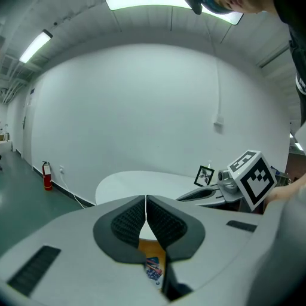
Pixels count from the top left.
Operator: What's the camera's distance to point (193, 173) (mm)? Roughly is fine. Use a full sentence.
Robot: The estimated depth of point (193, 173) from the camera is 838 mm.
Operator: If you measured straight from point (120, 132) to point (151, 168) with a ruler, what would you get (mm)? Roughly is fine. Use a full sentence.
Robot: The distance of point (120, 132) from point (151, 168) is about 450 mm.
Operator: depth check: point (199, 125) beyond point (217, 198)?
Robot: yes
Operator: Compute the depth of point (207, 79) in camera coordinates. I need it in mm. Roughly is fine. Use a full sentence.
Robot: From the lens, point (207, 79) is about 718 mm away.
